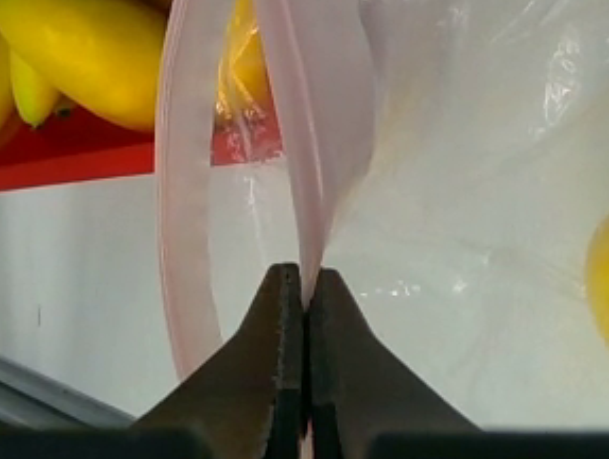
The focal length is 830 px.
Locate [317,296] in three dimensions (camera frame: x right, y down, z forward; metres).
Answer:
(0.002, 0.010, 0.128)

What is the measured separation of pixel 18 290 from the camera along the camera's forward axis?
0.593 meters

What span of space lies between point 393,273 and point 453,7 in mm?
124

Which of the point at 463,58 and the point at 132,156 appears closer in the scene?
the point at 463,58

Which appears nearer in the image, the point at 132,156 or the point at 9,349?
the point at 132,156

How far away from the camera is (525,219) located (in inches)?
13.80

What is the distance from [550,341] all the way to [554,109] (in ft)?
0.321

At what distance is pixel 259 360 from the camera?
10.1 centimetres

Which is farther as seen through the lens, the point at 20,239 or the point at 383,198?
the point at 20,239

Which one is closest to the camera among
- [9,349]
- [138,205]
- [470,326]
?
[470,326]

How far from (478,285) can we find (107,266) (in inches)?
10.08

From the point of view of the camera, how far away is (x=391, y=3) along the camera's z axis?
1.165ft

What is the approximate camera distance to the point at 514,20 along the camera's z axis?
338mm

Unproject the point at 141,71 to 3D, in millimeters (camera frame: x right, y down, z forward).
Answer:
(-77, -74, 388)

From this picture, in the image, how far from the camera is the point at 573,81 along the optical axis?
32.9 cm

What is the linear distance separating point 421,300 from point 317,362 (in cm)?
29.0

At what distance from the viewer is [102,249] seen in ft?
1.729

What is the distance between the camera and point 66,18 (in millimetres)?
373

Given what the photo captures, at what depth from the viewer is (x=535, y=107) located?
340mm

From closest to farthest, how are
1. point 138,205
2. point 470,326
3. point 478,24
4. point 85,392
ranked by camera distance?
point 478,24 → point 470,326 → point 138,205 → point 85,392

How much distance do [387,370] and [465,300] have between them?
0.284 meters

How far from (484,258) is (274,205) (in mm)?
119

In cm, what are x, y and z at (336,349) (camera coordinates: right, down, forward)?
(0.4, 1.5, 10.4)
